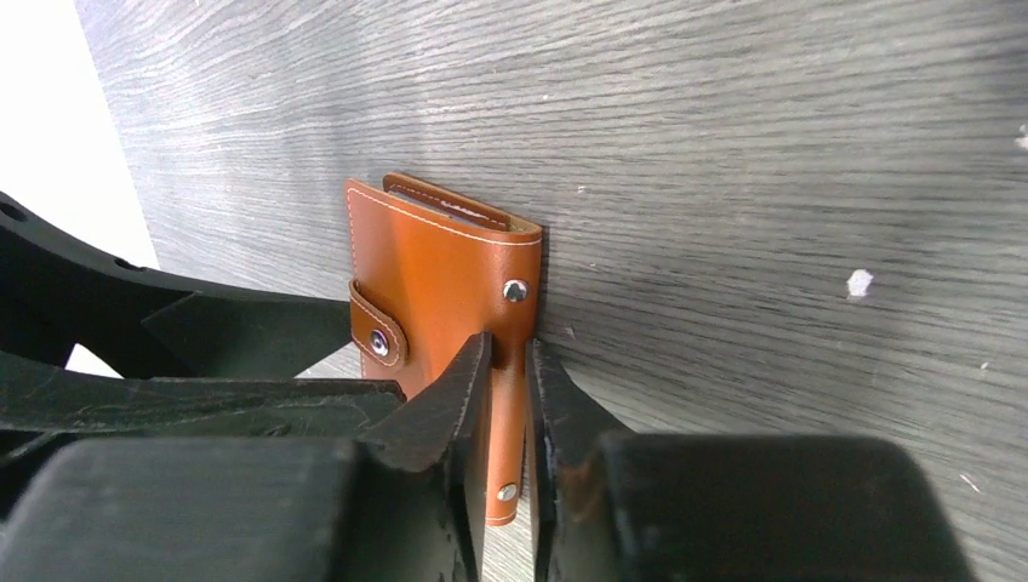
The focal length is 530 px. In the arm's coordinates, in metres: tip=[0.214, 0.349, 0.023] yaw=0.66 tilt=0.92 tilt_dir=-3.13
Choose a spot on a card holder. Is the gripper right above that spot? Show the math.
Card holder: pixel (447, 254)
Where the gripper would land: (506, 352)
Gap right in the picture ~ -0.018 m
Gap up in the picture ~ 0.026 m
Picture right, in the arm's axes = (cos(yaw), sin(yaw)) = (cos(0.66), sin(0.66)) = (0.790, 0.613)
Picture up, in the arm's axes = (-sin(yaw), cos(yaw)) = (-0.613, 0.790)
Move = gap right * picture right + gap up * picture up = -0.018 * (0.790, 0.613) + 0.026 * (-0.613, 0.790) = (-0.030, 0.010) m
Target = tip + move = (0.214, 0.349) + (-0.030, 0.010) = (0.184, 0.359) m
Length of the move = sqrt((-0.030)**2 + 0.010**2) = 0.032 m
Lined up (within 0.02 m)? 0.032 >= 0.02, so no
